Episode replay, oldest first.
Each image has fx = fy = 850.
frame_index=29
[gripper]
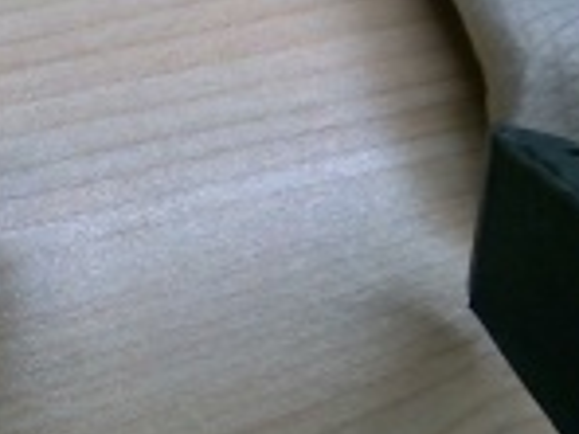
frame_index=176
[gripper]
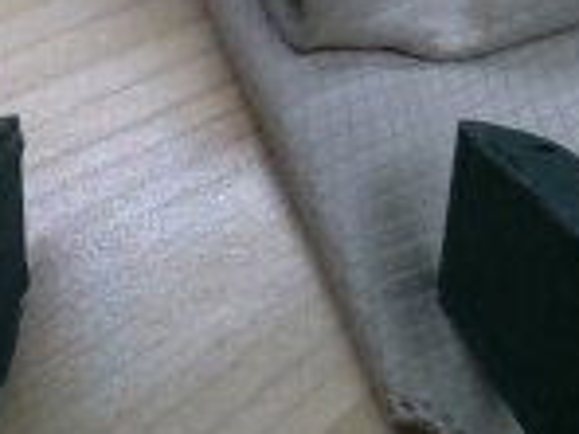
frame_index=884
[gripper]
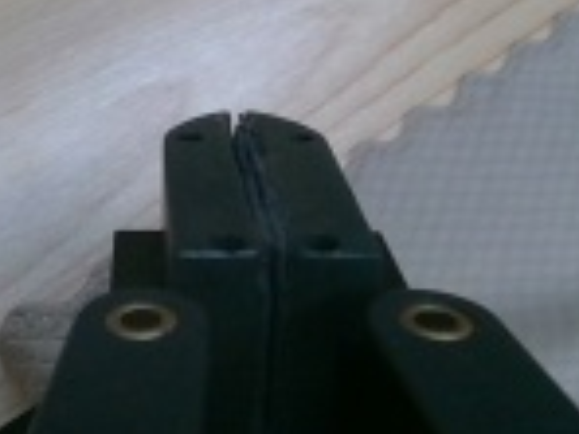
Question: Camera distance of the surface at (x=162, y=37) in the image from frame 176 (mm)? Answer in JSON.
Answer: {"value_mm": 125}

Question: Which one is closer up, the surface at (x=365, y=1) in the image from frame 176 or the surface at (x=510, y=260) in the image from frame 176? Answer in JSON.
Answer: {"value": "surface at (x=510, y=260) in the image from frame 176"}

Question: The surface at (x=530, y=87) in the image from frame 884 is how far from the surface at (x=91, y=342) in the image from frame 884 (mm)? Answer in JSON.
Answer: {"value_mm": 120}

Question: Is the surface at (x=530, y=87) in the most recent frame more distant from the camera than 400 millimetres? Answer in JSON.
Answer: {"value": false}

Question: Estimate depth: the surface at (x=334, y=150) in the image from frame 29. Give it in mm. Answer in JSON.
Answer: {"value_mm": 123}

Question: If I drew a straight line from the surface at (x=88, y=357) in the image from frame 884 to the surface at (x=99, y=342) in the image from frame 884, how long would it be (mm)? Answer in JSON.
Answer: {"value_mm": 2}

